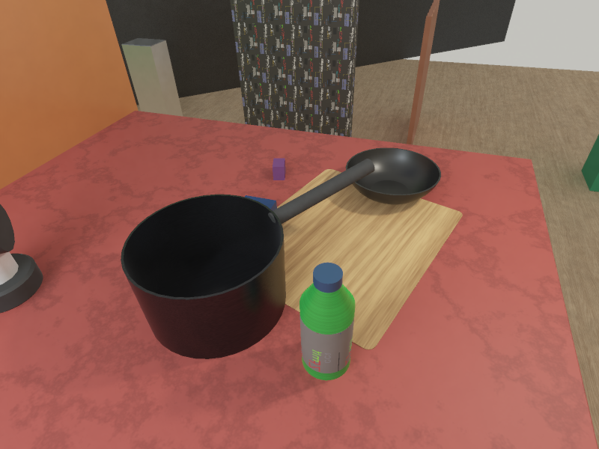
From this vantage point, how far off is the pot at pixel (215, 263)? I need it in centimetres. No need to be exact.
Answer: 61 cm
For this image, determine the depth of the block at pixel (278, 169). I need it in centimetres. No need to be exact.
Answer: 80 cm
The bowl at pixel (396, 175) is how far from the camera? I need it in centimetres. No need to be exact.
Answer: 80 cm
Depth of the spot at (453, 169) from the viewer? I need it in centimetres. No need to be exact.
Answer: 83 cm
